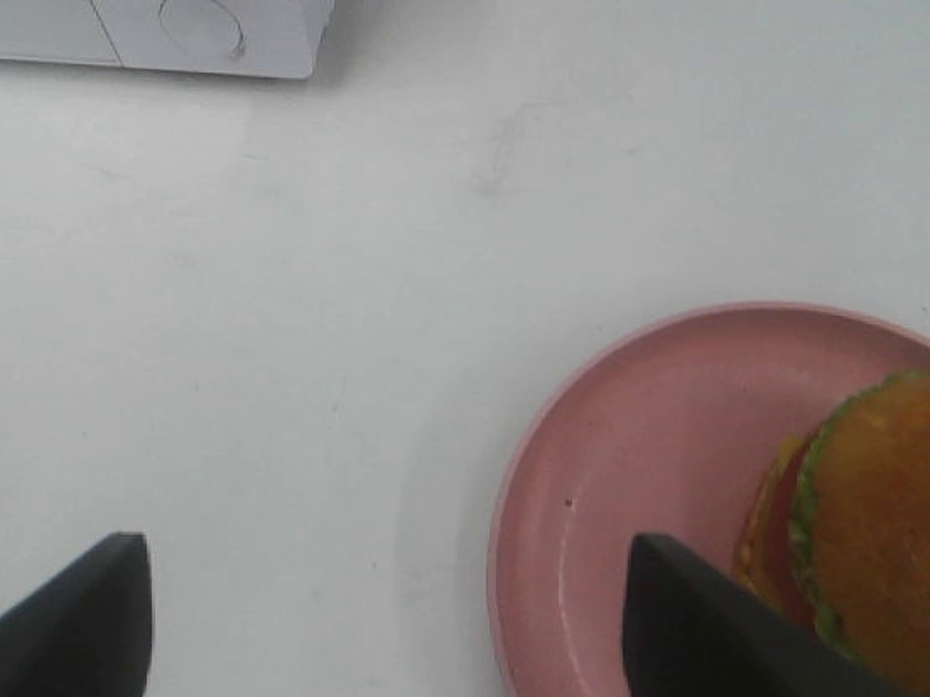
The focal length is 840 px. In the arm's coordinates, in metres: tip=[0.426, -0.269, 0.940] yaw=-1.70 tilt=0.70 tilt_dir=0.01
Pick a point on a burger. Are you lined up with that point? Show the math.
Burger: at (863, 515)
Spot straight below the gripper: (441, 634)
Offset right in the image: about 0.121 m
Offset up in the image: about 0.030 m
Image right, in the arm's axes = (cos(yaw), sin(yaw)) = (cos(-1.70), sin(-1.70)) = (-0.129, -0.992)
Image up, in the arm's axes = (-sin(yaw), cos(yaw)) = (0.992, -0.129)
Move = offset right * image right + offset up * image up = 0.121 * (-0.129, -0.992) + 0.030 * (0.992, -0.129) = (0.014, -0.124) m
Goal = tip + move = (0.426, -0.269) + (0.014, -0.124) = (0.440, -0.393) m
Distance to move = sqrt(0.014^2 + (-0.124)^2) = 0.125 m
Lined up (within 0.02 m)? 0.125 >= 0.02, so no
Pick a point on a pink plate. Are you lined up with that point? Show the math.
Pink plate: at (627, 508)
Spot straight below the gripper: (441, 634)
Offset right in the image: about 0.071 m
Offset up in the image: about 0.045 m
Image right, in the arm's axes = (cos(yaw), sin(yaw)) = (cos(-1.70), sin(-1.70)) = (-0.129, -0.992)
Image up, in the arm's axes = (-sin(yaw), cos(yaw)) = (0.992, -0.129)
Move = offset right * image right + offset up * image up = 0.071 * (-0.129, -0.992) + 0.045 * (0.992, -0.129) = (0.035, -0.076) m
Goal = tip + move = (0.426, -0.269) + (0.035, -0.076) = (0.461, -0.345) m
Distance to move = sqrt(0.035^2 + (-0.076)^2) = 0.084 m
Lined up (within 0.02 m)? 0.084 >= 0.02, so no
